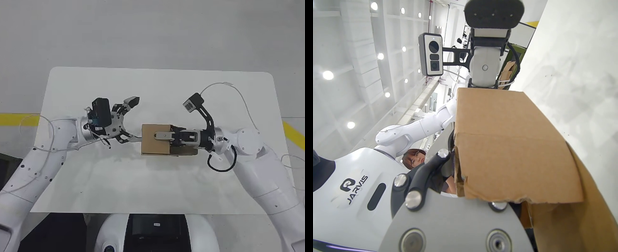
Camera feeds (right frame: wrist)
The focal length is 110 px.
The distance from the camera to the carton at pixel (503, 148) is 7 centimeters.
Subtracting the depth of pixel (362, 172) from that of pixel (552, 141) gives -22 centimeters.
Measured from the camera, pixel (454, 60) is 24 centimeters away.
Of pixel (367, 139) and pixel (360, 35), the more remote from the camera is pixel (367, 139).
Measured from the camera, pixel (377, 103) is 455 centimeters away.
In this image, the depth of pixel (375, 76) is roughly 426 centimeters.
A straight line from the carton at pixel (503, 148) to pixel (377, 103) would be 569 centimeters long.
